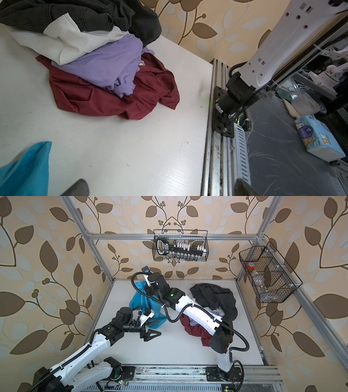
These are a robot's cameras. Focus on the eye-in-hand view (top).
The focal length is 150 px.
The cloth located at (11, 177) lies ahead of the gripper tips, along the gripper axis, by 9 centimeters.
Measured left/right from the fingertips, the cloth located at (11, 177) sits 22 centimeters left.
